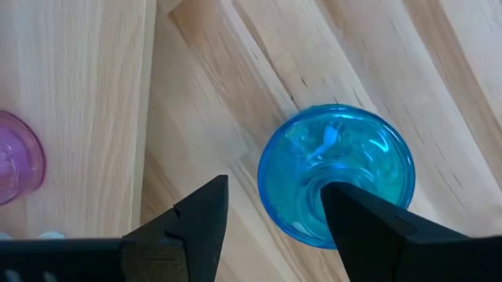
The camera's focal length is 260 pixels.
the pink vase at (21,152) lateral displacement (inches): left by 6.4
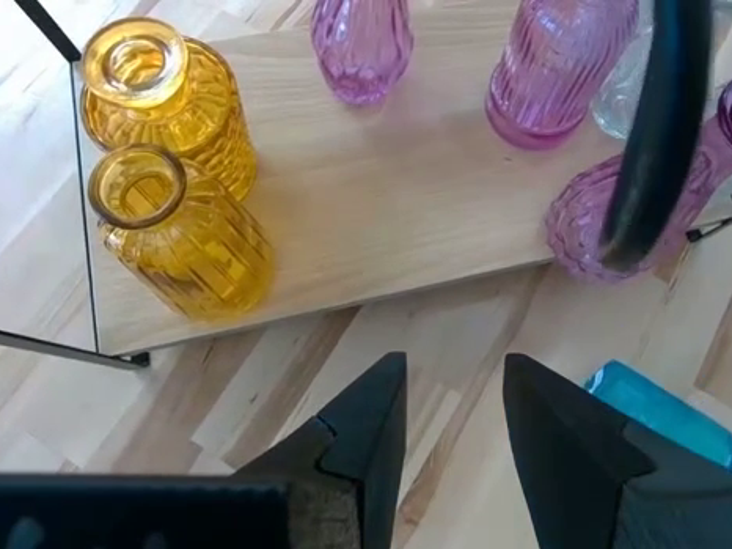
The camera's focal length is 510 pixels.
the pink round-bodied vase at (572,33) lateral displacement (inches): right by 2.6
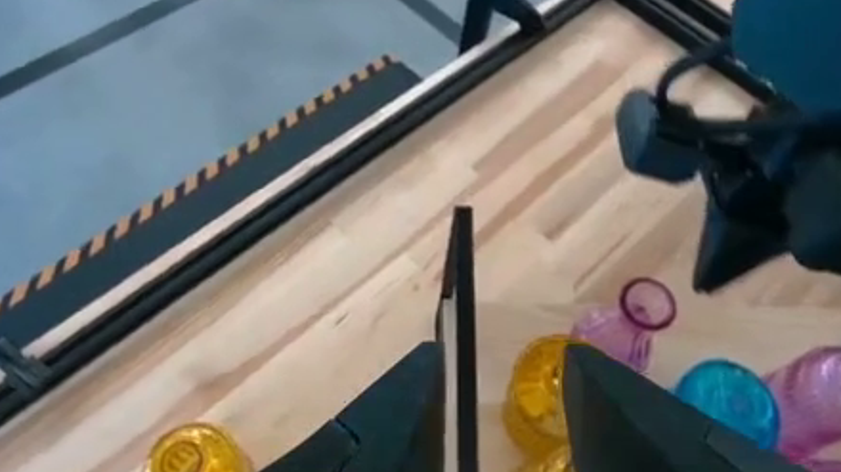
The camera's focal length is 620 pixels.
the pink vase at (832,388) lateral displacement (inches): right by 9.5
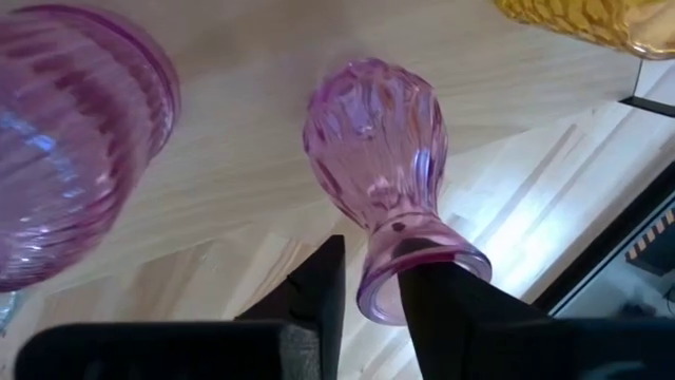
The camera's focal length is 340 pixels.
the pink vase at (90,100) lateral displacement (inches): left by 3.0
